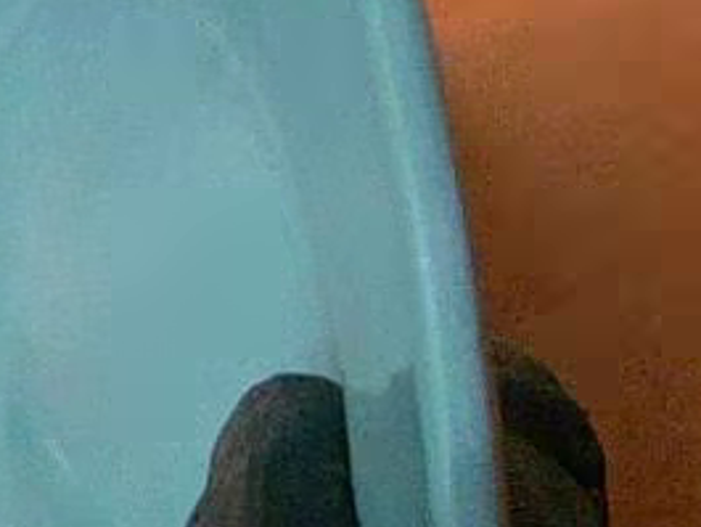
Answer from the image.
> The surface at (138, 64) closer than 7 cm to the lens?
no
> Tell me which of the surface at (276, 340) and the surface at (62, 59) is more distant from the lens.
the surface at (62, 59)
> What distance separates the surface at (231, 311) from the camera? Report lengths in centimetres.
around 11.5 cm
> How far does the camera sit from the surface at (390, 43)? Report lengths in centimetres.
around 5.9 cm
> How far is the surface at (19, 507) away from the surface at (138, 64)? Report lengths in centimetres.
around 8.1 cm
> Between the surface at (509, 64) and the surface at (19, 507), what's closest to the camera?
the surface at (19, 507)
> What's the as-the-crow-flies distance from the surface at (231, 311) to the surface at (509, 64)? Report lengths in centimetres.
around 19.5 cm
